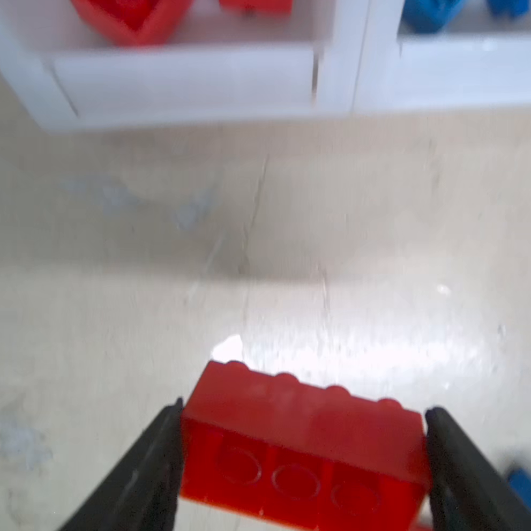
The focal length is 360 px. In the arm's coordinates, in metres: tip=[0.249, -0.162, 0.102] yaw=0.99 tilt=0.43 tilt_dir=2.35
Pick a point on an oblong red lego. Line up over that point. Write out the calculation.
Oblong red lego: at (300, 448)
Where the gripper would land: (306, 434)
Offset right in the image: about -0.002 m
Offset up in the image: about 0.000 m
Image right, in the arm's axes = (cos(yaw), sin(yaw)) = (cos(0.99), sin(0.99)) = (0.549, 0.836)
Image up, in the arm's axes = (-sin(yaw), cos(yaw)) = (-0.836, 0.549)
Move = offset right * image right + offset up * image up = -0.002 * (0.549, 0.836) + 0.000 * (-0.836, 0.549) = (-0.001, -0.002) m
Goal = tip + move = (0.249, -0.162) + (-0.001, -0.002) = (0.248, -0.164) m
Distance to move = sqrt((-0.001)^2 + (-0.002)^2) = 0.002 m
Lined up to begin with (within 0.02 m)? 0.002 < 0.02, so yes
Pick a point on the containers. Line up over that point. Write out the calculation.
Containers: at (346, 75)
Where the gripper would land: (306, 434)
Offset right in the image: about 0.019 m
Offset up in the image: about 0.100 m
Image right, in the arm's axes = (cos(yaw), sin(yaw)) = (cos(0.99), sin(0.99)) = (0.549, 0.836)
Image up, in the arm's axes = (-sin(yaw), cos(yaw)) = (-0.836, 0.549)
Move = offset right * image right + offset up * image up = 0.019 * (0.549, 0.836) + 0.100 * (-0.836, 0.549) = (-0.073, 0.071) m
Goal = tip + move = (0.249, -0.162) + (-0.073, 0.071) = (0.176, -0.091) m
Distance to move = sqrt((-0.073)^2 + 0.071^2) = 0.102 m
Lined up to begin with (within 0.02 m)? 0.102 >= 0.02, so no
